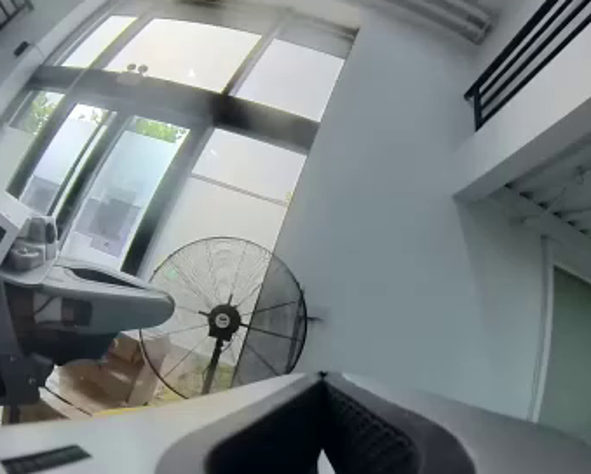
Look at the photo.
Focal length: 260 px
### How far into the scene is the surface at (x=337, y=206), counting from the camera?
Measured from the camera, the surface at (x=337, y=206) is 174 cm away.

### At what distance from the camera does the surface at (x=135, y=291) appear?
The distance from the camera to the surface at (x=135, y=291) is 19 cm.

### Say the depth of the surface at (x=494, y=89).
The estimated depth of the surface at (x=494, y=89) from the camera is 179 cm.

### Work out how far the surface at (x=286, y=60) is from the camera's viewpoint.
The surface at (x=286, y=60) appears at a camera distance of 256 cm.

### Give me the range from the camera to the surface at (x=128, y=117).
Looking through the camera, the surface at (x=128, y=117) is about 222 cm away.

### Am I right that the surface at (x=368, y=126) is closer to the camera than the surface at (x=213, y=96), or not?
Yes.

